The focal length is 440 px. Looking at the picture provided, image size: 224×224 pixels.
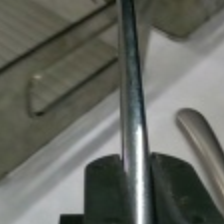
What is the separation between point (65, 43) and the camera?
8.62 inches

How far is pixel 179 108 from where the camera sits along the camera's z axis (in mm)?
295

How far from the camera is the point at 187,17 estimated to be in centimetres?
33.6

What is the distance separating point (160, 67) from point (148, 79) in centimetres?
1.7

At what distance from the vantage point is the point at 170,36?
0.352 m

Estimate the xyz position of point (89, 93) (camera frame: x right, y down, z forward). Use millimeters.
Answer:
(-14, -11, 270)

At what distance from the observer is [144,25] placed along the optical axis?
0.282 m

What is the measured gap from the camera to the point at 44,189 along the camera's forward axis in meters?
0.242

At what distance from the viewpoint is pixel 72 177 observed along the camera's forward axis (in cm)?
25.0

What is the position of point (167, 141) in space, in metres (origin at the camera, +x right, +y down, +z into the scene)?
(0.035, 0.019, 0.275)

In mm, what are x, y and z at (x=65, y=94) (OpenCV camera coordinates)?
(-27, -9, 249)

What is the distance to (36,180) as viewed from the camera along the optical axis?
0.804 ft

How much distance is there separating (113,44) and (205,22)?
0.396ft

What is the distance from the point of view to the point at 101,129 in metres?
0.277
